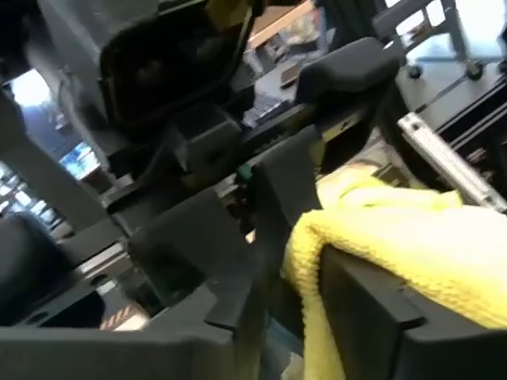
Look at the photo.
### distance from fingertips to the yellow towel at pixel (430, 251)?
4.3 cm

